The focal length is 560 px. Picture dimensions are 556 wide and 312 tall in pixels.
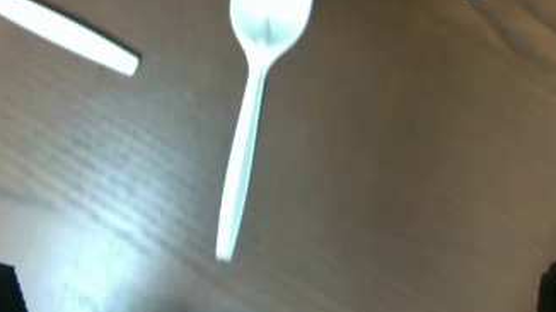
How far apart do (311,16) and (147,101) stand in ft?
0.30

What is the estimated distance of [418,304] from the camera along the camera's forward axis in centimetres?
30.7

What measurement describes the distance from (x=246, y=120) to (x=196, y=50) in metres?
0.04

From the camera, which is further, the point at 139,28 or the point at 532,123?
the point at 532,123

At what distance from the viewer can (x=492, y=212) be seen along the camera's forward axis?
0.30 metres

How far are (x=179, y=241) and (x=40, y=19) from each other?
129 mm

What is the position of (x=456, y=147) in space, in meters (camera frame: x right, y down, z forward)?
(0.092, -0.005, 0.287)

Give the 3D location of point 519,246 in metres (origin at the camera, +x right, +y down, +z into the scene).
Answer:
(0.129, 0.048, 0.303)

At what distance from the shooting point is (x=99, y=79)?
266 mm

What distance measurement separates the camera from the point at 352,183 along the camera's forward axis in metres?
0.29

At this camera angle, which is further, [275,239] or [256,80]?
[275,239]

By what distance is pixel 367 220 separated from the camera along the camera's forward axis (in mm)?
293

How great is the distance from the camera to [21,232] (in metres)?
0.28

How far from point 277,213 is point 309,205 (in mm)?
17

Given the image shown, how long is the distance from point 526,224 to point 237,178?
0.15 metres

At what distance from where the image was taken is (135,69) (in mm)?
266

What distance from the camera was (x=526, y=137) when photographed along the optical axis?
0.29 metres

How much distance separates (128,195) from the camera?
0.28 meters

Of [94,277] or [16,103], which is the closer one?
[16,103]

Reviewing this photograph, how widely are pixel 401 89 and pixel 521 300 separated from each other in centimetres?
13.6

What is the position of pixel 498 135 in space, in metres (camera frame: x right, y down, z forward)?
(0.114, -0.011, 0.287)
